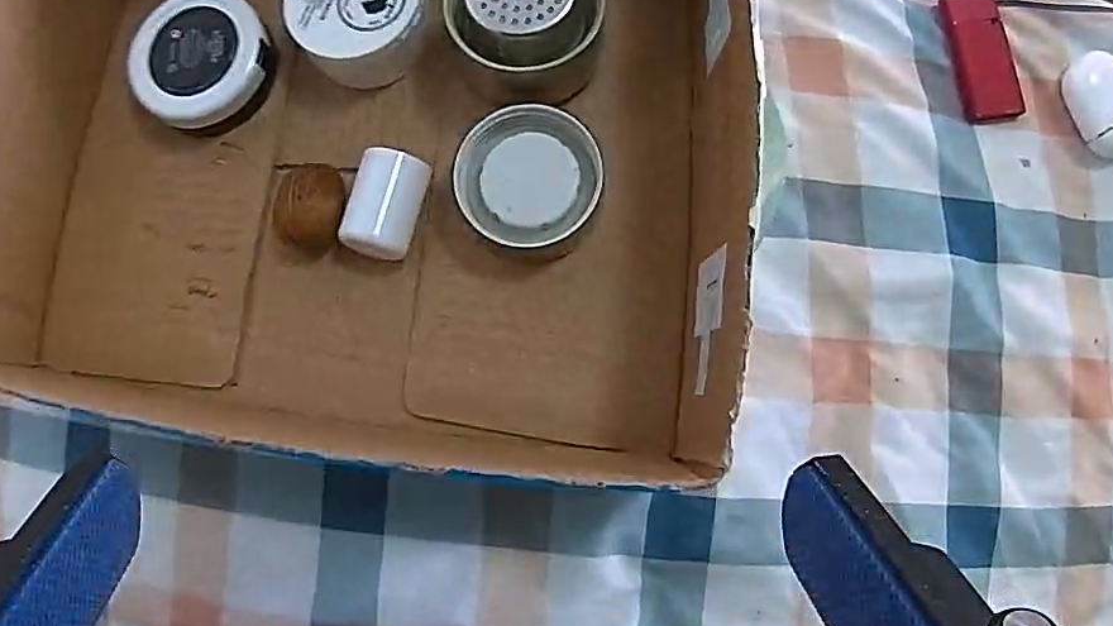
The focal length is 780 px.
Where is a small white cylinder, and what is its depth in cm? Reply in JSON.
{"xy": [386, 201], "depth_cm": 33.5}
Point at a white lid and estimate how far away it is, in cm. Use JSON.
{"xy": [529, 178], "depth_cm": 32.3}
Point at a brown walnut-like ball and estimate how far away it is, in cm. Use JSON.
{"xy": [304, 204], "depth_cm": 34.6}
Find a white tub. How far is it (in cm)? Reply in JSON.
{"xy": [354, 8], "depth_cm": 34.4}
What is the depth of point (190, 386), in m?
0.35
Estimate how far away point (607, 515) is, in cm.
31.0
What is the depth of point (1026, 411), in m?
0.28
